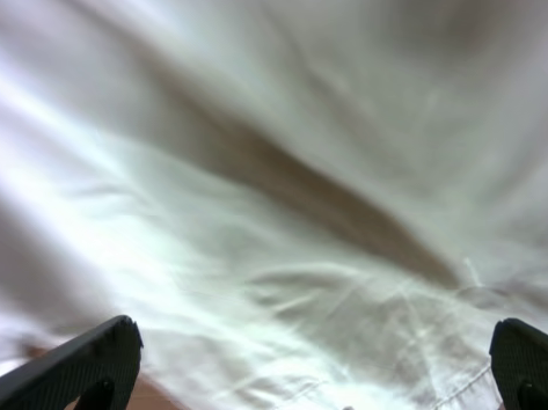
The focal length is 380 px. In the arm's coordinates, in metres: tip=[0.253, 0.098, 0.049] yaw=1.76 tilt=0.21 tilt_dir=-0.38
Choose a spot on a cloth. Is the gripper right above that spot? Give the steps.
Cloth: pixel (322, 177)
Going straight down, the gripper lands at: (332, 209)
Gap right in the picture: about -0.004 m
Gap up in the picture: about 0.013 m
Picture right, in the arm's axes = (cos(yaw), sin(yaw)) = (cos(1.76), sin(1.76)) = (-0.188, 0.982)
Picture up, in the arm's axes = (-sin(yaw), cos(yaw)) = (-0.982, -0.188)
Move = gap right * picture right + gap up * picture up = -0.004 * (-0.188, 0.982) + 0.013 * (-0.982, -0.188) = (-0.012, -0.006) m
Goal = tip + move = (0.253, 0.098) + (-0.012, -0.006) = (0.241, 0.092) m
Distance to move = sqrt((-0.012)^2 + (-0.006)^2) = 0.013 m
Lined up (within 0.02 m)? 0.013 < 0.02, so yes
